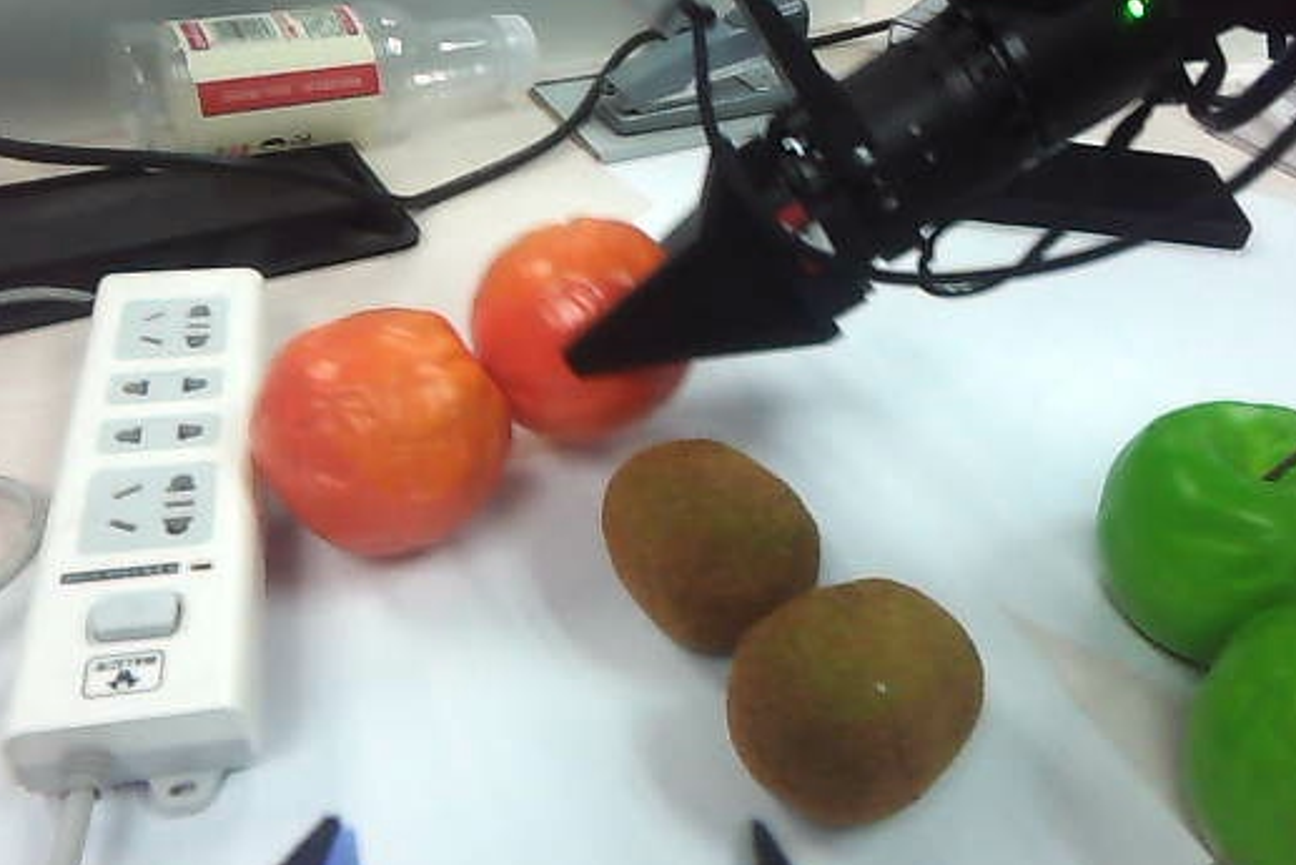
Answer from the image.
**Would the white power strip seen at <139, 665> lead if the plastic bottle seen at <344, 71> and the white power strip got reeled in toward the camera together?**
yes

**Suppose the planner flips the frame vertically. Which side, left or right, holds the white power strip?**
left

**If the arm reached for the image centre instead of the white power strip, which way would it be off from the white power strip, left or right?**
right

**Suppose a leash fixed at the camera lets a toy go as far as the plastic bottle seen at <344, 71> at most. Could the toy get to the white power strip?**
yes

